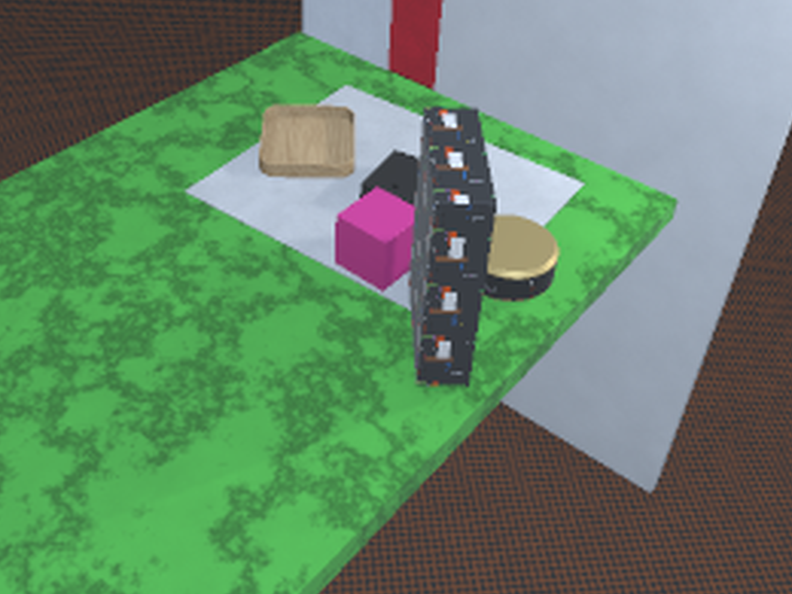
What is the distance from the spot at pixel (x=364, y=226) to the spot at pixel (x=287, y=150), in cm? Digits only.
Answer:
21
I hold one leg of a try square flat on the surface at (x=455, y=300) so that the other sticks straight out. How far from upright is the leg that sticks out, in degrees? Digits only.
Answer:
90
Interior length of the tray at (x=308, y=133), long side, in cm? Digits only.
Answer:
11
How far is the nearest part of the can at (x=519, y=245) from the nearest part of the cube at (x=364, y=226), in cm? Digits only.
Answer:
3
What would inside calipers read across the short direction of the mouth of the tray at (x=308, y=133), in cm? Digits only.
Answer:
9
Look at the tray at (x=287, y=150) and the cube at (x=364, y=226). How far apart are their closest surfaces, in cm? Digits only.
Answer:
9
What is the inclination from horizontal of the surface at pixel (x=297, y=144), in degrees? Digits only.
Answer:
0
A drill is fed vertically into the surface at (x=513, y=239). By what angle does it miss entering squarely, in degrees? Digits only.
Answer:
0
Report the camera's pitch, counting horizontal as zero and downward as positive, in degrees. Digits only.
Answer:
43
